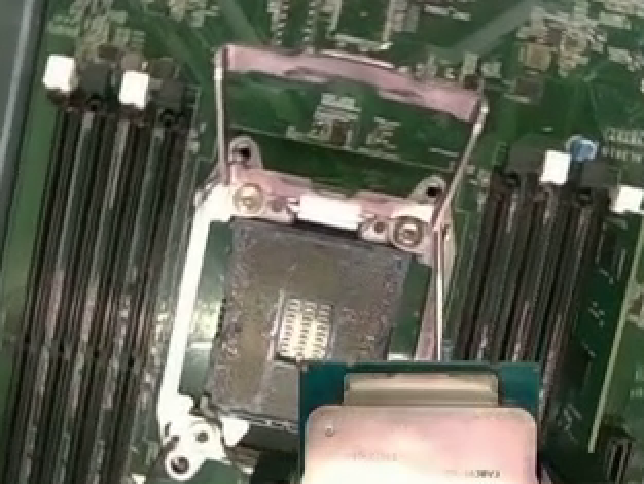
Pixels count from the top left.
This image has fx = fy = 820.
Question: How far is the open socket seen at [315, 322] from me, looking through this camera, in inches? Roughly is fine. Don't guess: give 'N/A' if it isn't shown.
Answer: 9in

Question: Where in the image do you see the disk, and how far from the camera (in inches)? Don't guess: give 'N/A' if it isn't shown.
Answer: N/A

